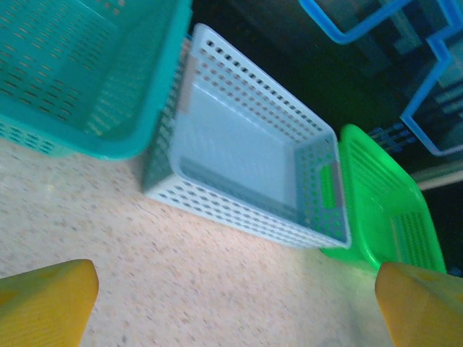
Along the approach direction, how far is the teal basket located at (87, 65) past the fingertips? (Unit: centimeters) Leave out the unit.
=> 25
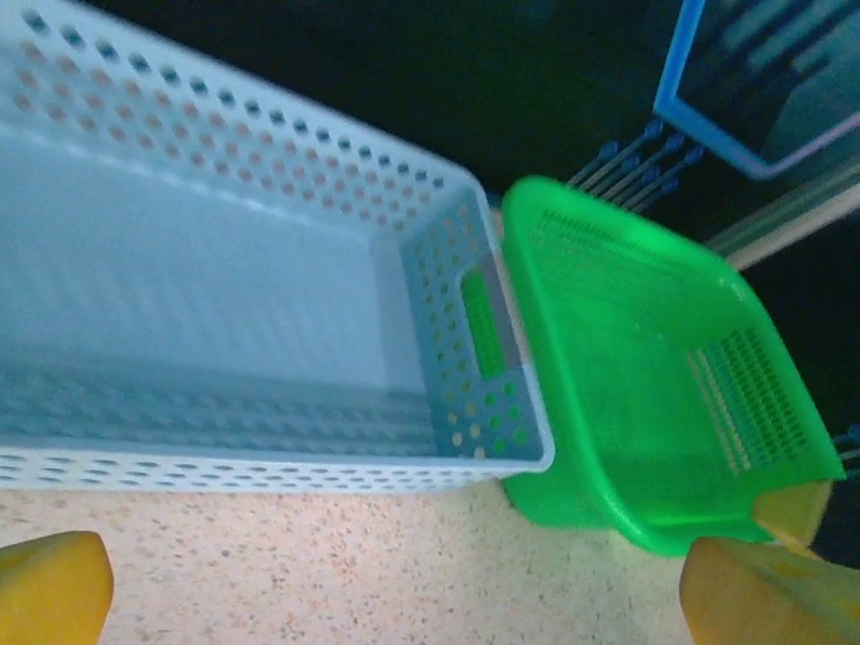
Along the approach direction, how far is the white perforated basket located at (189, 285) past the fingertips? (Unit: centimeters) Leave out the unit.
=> 24
